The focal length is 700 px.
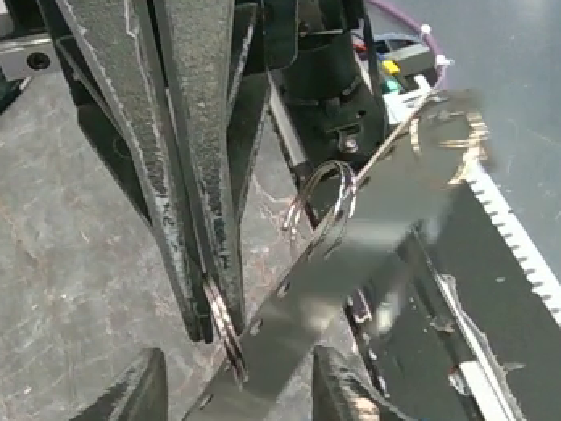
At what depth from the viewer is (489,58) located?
23.76 inches

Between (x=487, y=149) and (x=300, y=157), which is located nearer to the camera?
(x=487, y=149)

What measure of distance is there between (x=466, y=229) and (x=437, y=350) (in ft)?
0.32

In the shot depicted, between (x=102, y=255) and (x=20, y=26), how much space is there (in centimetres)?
37.2

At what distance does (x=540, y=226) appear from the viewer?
0.48 metres

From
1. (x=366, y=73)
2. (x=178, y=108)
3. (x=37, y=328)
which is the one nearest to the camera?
(x=178, y=108)

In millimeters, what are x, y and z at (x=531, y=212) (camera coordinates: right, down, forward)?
(171, 2, 486)

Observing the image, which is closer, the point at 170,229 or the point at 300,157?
the point at 170,229

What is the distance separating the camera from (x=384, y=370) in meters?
0.43

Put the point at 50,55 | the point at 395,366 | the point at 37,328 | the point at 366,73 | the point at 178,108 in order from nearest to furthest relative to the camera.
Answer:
the point at 178,108
the point at 50,55
the point at 395,366
the point at 37,328
the point at 366,73

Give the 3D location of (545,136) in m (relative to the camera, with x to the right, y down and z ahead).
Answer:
(0.196, -0.053, 0.532)

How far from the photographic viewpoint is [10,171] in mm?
630

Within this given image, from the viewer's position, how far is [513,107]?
1.831 feet

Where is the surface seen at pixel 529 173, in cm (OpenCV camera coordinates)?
(17.7, -2.5, 51.1)

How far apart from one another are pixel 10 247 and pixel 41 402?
158 millimetres

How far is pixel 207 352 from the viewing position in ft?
1.50

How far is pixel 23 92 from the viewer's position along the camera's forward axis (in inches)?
28.02

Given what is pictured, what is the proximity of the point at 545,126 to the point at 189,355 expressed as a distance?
31.4cm

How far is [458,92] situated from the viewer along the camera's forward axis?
58.1 centimetres

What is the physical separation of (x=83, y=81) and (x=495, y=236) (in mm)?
370

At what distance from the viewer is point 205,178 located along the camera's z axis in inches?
5.27

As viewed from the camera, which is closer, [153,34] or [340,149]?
[153,34]

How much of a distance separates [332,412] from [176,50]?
0.07 meters
